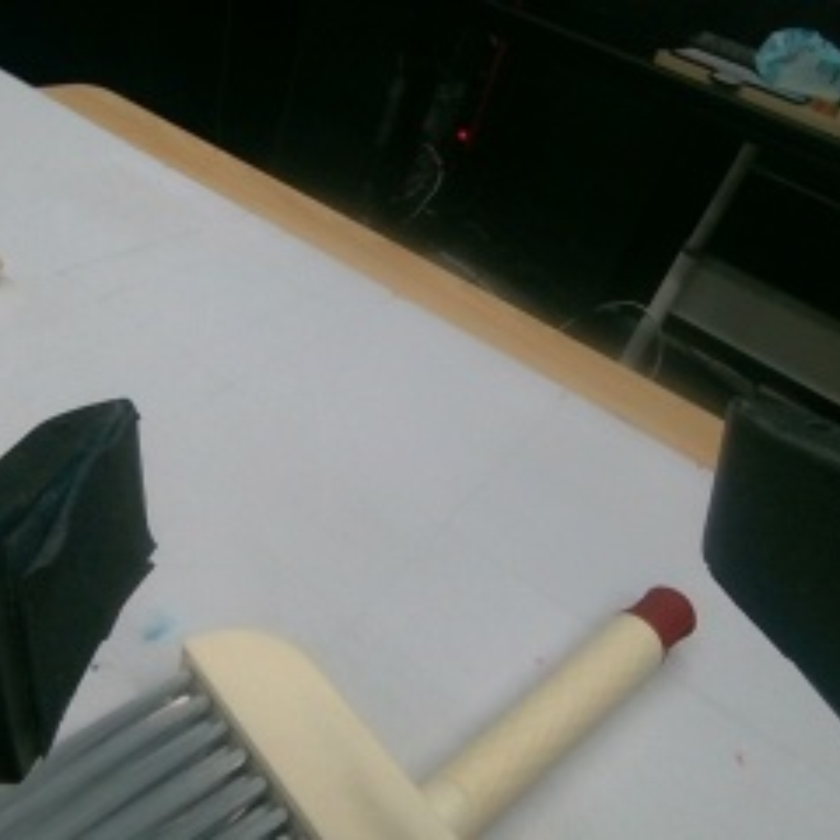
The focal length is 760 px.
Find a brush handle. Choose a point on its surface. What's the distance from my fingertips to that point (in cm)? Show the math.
Where the fingertips would meet: pixel (426, 463), depth ≈ 11.2 cm
Brush handle: pixel (512, 750), depth ≈ 23.1 cm
Forward = object depth − fingertip depth = 23.1 − 11.2 = 11.9 cm
Right of the fingertips ≈ 3.6 cm
Down from the fingertips ≈ 9.5 cm
Straight-line distance = √(forward² + right² + down²) = √(11.9² + 3.6² + 9.5²) = 15.6 cm
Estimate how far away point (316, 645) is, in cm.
26.0
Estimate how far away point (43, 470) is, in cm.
7.7
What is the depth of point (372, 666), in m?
0.26
